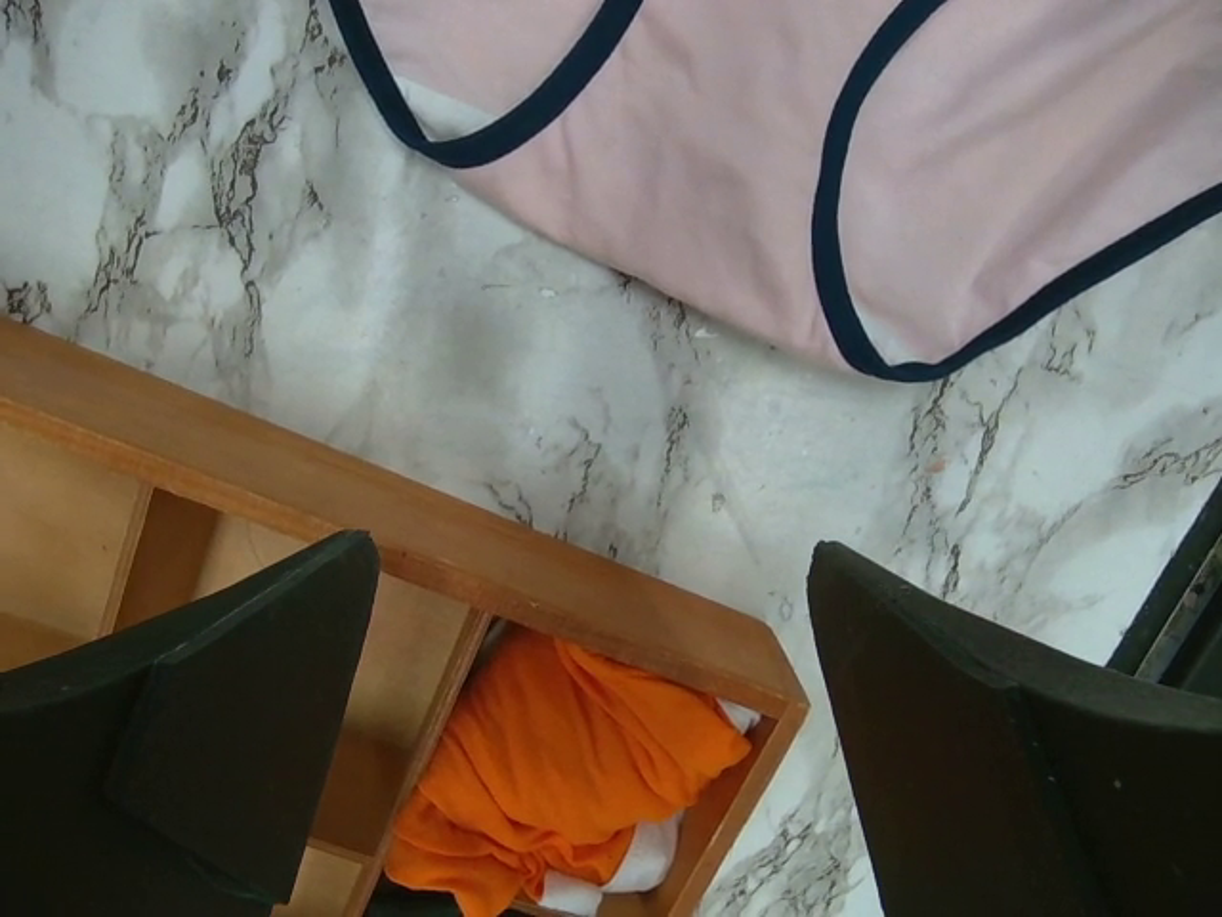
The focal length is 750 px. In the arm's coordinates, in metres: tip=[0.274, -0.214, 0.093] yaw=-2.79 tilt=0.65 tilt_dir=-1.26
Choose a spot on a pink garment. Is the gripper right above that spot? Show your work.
Pink garment: pixel (875, 182)
Spot straight below the gripper: (586, 471)
Gap right in the picture ≈ 0.081 m
Gap up in the picture ≈ 0.082 m
Picture right, in the arm's axes = (cos(yaw), sin(yaw)) = (cos(-2.79), sin(-2.79)) = (-0.939, -0.344)
Picture up, in the arm's axes = (-sin(yaw), cos(yaw)) = (0.344, -0.939)
Move = gap right × picture right + gap up × picture up = 0.081 × (-0.939, -0.344) + 0.082 × (0.344, -0.939) = (-0.048, -0.105) m
Goal = tip + move = (0.274, -0.214) + (-0.048, -0.105) = (0.226, -0.319) m
Distance to move = √((-0.048)² + (-0.105)²) = 0.115 m
Lined up (within 0.02 m)? 0.115 ≥ 0.02, so no
